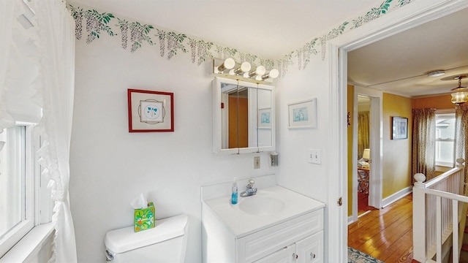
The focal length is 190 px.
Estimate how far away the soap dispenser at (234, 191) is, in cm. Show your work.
Opposite edges: (235, 178), (233, 204)
Real size ≈ 21.8 cm
Size in the image = √((235 − 233)² + (204 − 178)²) = 26 px
Distance = focal length × real size / size in the image = 190 × 21.8 / 26 = 159.3 cm
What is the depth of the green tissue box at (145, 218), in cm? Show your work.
Opposite edges: (148, 202), (148, 229)
Real size ≈ 17.9 cm
Size in the image = 229 − 202 = 27 px
Distance = focal length × real size / size in the image = 190 × 17.9 / 27 = 126.0 cm
